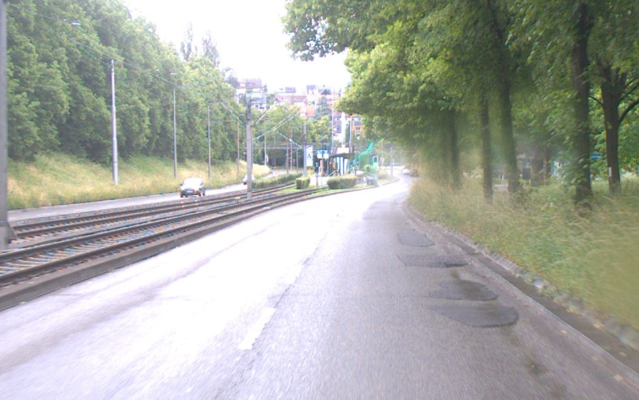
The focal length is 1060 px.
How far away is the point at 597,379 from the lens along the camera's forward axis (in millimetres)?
8221

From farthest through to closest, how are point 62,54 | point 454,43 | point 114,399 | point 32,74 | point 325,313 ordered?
1. point 62,54
2. point 32,74
3. point 454,43
4. point 325,313
5. point 114,399

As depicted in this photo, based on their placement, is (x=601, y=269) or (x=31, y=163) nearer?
(x=601, y=269)

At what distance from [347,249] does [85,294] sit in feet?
32.0

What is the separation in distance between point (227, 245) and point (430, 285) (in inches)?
401

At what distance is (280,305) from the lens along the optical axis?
13.0 metres

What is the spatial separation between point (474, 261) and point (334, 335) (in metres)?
9.88

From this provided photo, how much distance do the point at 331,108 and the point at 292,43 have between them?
17.3m

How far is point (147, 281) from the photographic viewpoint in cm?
1623

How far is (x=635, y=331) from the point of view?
9578 millimetres

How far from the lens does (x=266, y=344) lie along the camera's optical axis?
394 inches

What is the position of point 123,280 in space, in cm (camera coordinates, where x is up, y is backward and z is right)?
(-117, -1656, -299)

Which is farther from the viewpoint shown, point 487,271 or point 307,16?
point 307,16

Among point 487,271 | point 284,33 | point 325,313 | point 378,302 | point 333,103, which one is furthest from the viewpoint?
point 333,103

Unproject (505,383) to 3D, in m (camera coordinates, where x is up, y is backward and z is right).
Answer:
(-1.34, -8.11, 1.42)

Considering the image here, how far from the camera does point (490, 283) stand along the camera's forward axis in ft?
52.0

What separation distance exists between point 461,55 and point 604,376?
49.5 ft

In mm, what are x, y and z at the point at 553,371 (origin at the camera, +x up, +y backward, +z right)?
(-1355, -8716, 1927)

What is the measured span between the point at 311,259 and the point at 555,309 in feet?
29.8

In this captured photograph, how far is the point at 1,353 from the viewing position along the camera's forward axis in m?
9.72

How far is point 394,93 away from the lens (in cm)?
3930

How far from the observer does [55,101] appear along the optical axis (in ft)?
240
